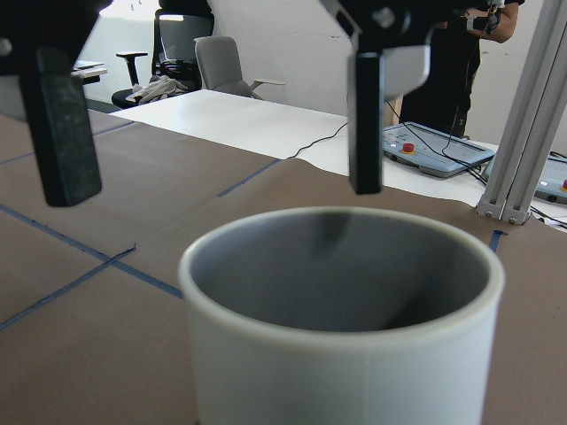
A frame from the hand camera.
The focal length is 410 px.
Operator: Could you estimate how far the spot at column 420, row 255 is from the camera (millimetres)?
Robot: It's 134mm away.
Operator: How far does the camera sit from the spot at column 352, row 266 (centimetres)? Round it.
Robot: Maybe 15cm.
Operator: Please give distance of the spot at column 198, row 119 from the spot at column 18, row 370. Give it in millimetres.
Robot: 1073mm or so.
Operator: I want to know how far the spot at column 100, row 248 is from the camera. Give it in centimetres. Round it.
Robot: The camera is 53cm from the spot at column 100, row 248.
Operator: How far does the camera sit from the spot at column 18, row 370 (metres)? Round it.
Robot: The camera is 0.36m from the spot at column 18, row 370.
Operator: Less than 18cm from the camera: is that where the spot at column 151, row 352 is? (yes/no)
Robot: No.
